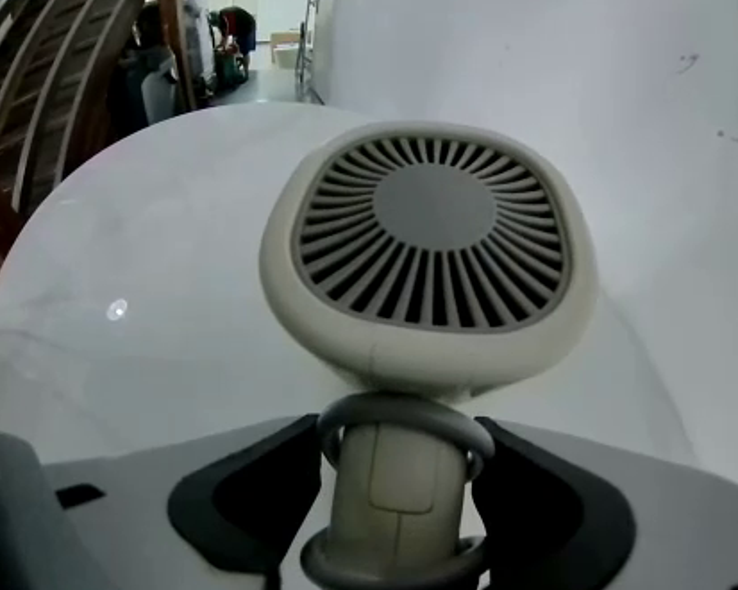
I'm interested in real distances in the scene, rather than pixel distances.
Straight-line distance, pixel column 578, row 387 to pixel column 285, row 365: 21.4 cm.
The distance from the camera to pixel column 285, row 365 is 17.2 cm.
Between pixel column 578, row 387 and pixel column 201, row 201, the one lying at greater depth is pixel column 201, row 201.
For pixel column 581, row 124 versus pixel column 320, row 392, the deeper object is pixel column 581, row 124.
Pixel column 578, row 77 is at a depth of 19.0 cm.
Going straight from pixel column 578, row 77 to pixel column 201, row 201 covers 41.3 cm.
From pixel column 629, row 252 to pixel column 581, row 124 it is 14.6 cm.
